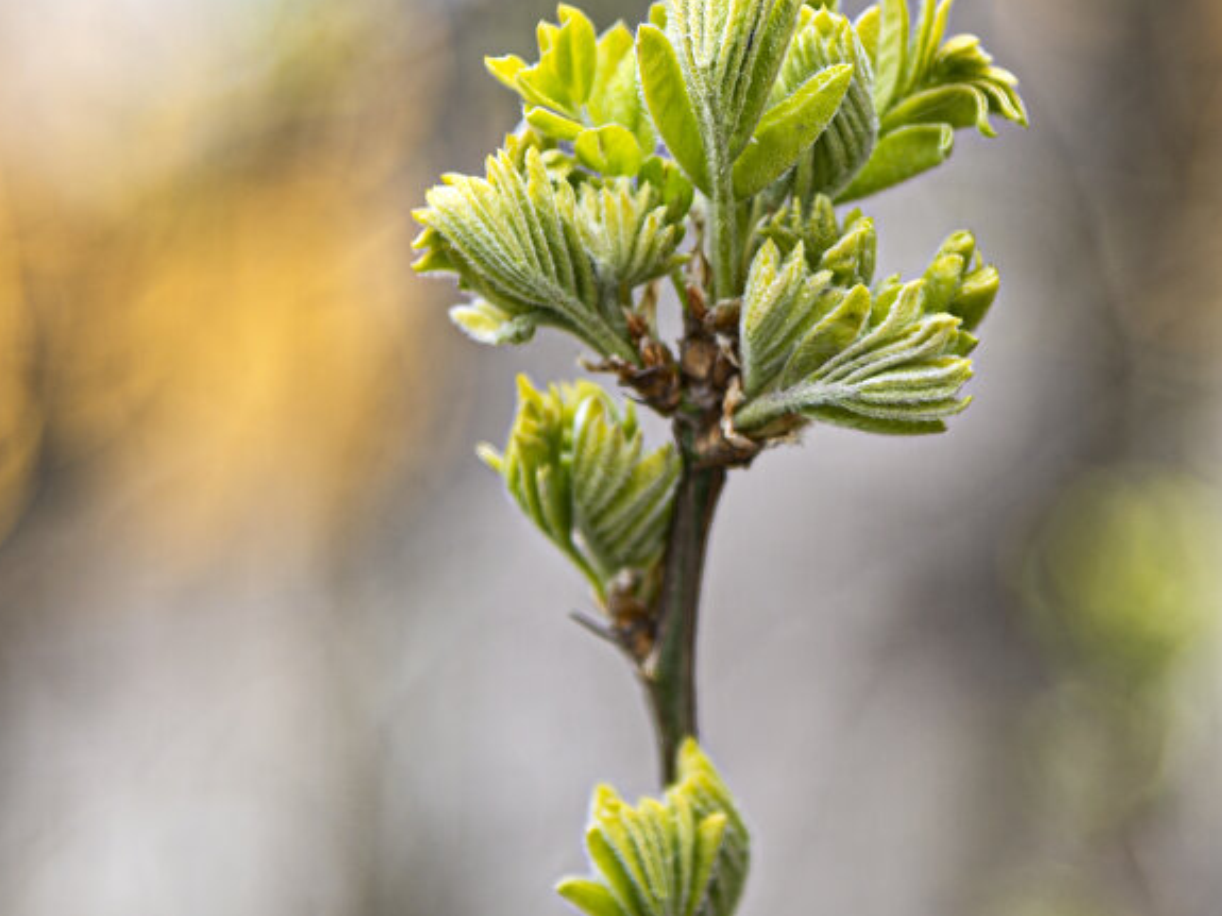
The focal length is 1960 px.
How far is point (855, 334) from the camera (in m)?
0.13
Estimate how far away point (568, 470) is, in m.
0.14
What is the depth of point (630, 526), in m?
0.14
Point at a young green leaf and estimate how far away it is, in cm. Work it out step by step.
Pixel: (545, 247)
Edges: (419, 234), (672, 262)
Span in pixels = √((672 − 419)² + (262 − 234)²) = 255 px
True span ≈ 1.8 cm
Distance from the camera = focal length × true span / span in pixels = 1960 × 1.8 / 255 = 13.8 cm
